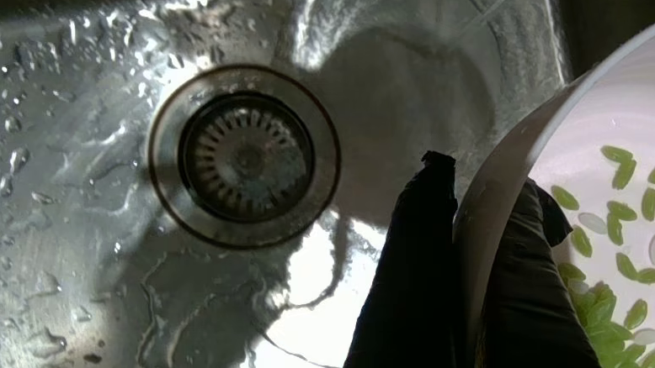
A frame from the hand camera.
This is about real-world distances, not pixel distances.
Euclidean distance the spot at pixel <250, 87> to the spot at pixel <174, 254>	4.5 inches
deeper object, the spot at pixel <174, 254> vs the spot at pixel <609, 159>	the spot at pixel <174, 254>
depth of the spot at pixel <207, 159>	14.3 inches
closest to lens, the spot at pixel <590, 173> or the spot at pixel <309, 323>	the spot at pixel <590, 173>
